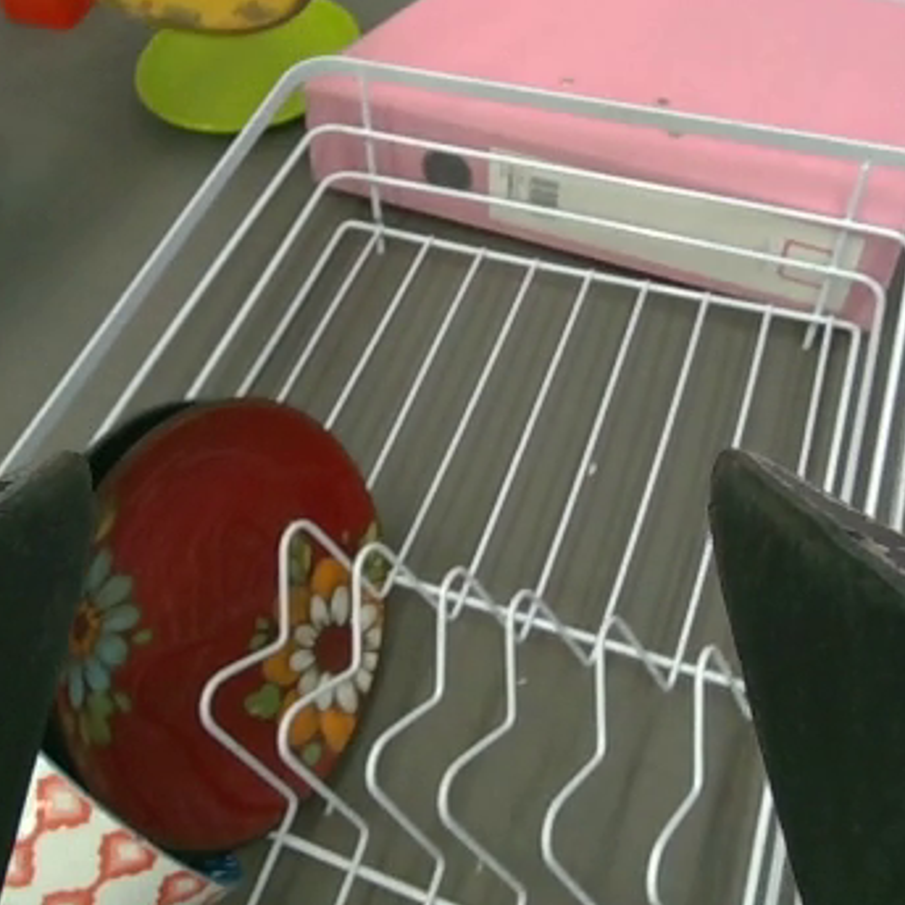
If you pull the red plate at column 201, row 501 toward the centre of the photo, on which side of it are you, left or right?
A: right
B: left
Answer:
A
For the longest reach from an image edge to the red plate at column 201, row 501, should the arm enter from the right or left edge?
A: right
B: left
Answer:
A
